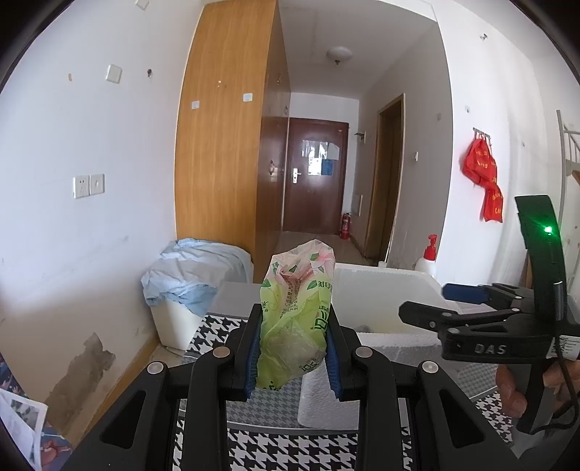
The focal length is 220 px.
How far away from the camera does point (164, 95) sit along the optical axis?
93.5 cm

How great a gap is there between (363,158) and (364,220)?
999 mm

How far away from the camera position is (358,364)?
0.069 metres

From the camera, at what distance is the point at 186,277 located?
3.474 ft

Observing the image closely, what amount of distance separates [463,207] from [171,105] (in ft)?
6.818

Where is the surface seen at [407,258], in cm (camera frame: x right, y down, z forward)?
(101.7, 5.4, 176.6)

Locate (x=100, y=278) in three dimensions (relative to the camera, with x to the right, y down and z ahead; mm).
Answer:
(-853, 115, 722)

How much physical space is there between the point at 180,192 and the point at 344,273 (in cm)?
139.9

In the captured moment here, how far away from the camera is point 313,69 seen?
2231mm

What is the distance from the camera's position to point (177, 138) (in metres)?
1.213

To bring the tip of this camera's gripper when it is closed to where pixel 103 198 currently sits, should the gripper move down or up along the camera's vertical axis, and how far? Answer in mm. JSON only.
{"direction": "up", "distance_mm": 274}

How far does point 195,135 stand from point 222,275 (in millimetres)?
925

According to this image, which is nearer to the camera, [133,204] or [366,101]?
[133,204]

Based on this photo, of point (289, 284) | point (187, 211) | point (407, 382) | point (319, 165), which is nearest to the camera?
point (407, 382)

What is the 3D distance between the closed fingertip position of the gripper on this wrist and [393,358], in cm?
10.4

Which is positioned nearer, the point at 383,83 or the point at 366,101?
the point at 383,83

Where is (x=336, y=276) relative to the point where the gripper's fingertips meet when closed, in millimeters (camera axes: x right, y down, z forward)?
(63, -1, 176)

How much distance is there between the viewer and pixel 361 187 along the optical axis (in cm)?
322.3

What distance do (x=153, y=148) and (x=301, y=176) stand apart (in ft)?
9.652

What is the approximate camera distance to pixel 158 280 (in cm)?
101.6

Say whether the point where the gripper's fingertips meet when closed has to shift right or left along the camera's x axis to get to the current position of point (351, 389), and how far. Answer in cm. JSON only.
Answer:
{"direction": "right", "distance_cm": 2.0}

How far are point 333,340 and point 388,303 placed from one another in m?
0.263

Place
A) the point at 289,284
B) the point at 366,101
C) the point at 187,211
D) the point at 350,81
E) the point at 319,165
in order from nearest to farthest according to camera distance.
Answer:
the point at 289,284, the point at 187,211, the point at 350,81, the point at 366,101, the point at 319,165

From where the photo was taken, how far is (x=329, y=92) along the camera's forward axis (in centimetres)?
302.5

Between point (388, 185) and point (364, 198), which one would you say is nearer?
point (388, 185)

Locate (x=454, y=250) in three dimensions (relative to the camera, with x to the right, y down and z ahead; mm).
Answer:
(1178, -13, 1308)

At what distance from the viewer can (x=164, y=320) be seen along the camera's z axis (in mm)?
1086
